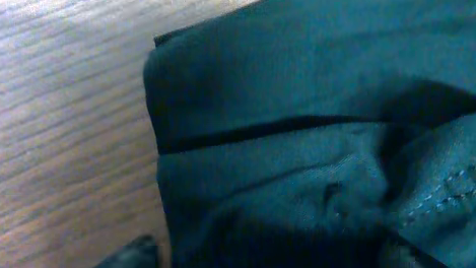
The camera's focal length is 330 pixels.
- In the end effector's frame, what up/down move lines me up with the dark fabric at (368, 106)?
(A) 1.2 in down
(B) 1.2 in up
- B
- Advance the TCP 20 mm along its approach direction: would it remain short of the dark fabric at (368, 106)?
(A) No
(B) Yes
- B
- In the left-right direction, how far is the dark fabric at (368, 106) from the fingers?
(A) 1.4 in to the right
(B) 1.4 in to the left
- A
